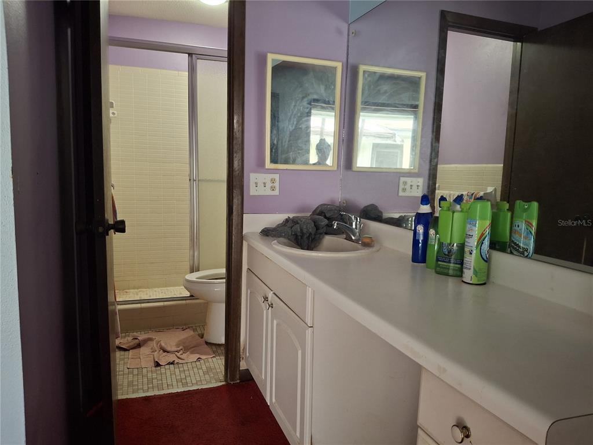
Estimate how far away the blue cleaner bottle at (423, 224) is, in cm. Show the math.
Edge pixels: (426, 193), (416, 263)
Real size ≈ 27.0 cm
Size in pixels = √((426 − 416)² + (263 − 193)²) = 71 px
Focal length ≈ 430 px
Distance = focal length × real size / size in pixels = 430 × 27.0 / 71 = 163.5 cm
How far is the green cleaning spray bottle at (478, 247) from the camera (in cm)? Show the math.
Edge pixels: (480, 200), (474, 284)
Real size ≈ 26.6 cm
Size in pixels = √((480 − 474)² + (284 − 200)²) = 84 px
Distance = focal length × real size / size in pixels = 430 × 26.6 / 84 = 136.2 cm
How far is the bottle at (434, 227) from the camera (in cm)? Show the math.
Edge pixels: (442, 195), (428, 268)
Real size ≈ 26.9 cm
Size in pixels = √((442 − 428)² + (268 − 195)²) = 74 px
Distance = focal length × real size / size in pixels = 430 × 26.9 / 74 = 156.3 cm
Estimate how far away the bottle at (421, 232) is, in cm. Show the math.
Edge pixels: (426, 193), (416, 263)
Real size ≈ 27.1 cm
Size in pixels = √((426 − 416)² + (263 − 193)²) = 71 px
Distance = focal length × real size / size in pixels = 430 × 27.1 / 71 = 164.1 cm
